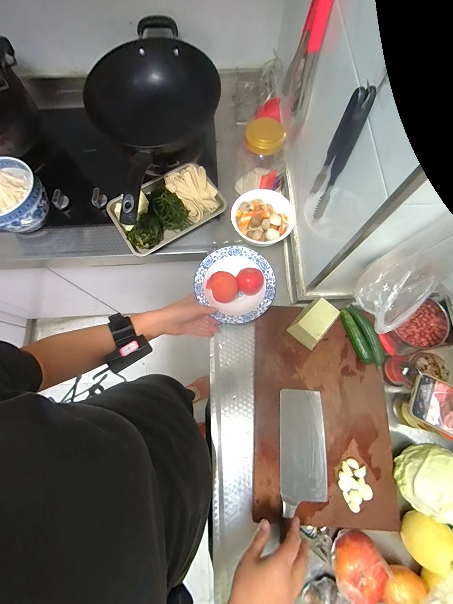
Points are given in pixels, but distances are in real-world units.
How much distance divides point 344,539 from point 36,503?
50.6 cm

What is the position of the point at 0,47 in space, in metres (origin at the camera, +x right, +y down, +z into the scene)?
(-0.438, -0.492, 0.481)

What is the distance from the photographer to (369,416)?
1.625 ft

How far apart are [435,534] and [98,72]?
3.877ft

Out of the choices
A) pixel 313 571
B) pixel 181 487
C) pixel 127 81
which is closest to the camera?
pixel 181 487

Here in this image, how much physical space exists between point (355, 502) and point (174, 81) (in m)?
1.071

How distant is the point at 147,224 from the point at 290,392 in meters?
0.488

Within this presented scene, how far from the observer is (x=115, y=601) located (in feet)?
0.632

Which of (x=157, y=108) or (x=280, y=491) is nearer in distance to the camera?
(x=280, y=491)

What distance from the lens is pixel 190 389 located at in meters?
1.256

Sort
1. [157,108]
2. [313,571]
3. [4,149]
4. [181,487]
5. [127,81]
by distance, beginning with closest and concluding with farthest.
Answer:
[181,487] < [313,571] < [4,149] < [127,81] < [157,108]

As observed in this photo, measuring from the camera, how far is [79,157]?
70.6cm

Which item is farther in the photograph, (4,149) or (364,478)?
(4,149)

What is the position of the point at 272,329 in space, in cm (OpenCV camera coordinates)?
(10.2, 6.1, 54.8)

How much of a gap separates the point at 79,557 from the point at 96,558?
0.013m

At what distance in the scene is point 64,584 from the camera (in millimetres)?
177

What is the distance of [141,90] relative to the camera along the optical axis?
0.684 meters

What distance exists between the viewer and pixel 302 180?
0.609 meters

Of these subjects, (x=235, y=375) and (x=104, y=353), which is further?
(x=235, y=375)

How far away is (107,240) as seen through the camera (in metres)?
0.645

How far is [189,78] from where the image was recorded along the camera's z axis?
68.8 cm

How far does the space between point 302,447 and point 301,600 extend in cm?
24.1

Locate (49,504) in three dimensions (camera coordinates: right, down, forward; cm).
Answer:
(-13.8, 15.7, 19.3)
